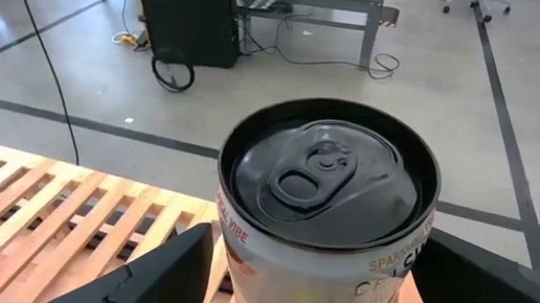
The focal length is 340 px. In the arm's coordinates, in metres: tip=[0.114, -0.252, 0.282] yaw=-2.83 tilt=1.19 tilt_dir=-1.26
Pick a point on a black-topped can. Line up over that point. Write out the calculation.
Black-topped can: pixel (325, 185)
Where the gripper would land: (313, 234)
Offset right in the picture ≈ 0.001 m
Offset up in the picture ≈ -0.007 m (as if seen from straight overhead; perspective puts the point's pixel above the landing spot)
Picture right, in the arm's axes = (cos(yaw), sin(yaw)) = (cos(-2.83), sin(-2.83)) = (-0.952, -0.307)
Picture up, in the arm's axes = (-sin(yaw), cos(yaw)) = (0.307, -0.952)
Move = offset right × picture right + offset up × picture up = 0.001 × (-0.952, -0.307) + (-0.007) × (0.307, -0.952) = (-0.003, 0.006) m
Goal = tip + move = (0.114, -0.252) + (-0.003, 0.006) = (0.111, -0.246) m
Distance to move = √((-0.003)² + 0.006²) = 0.007 m
Lined up already (within 0.02 m)? 0.007 < 0.02, so yes
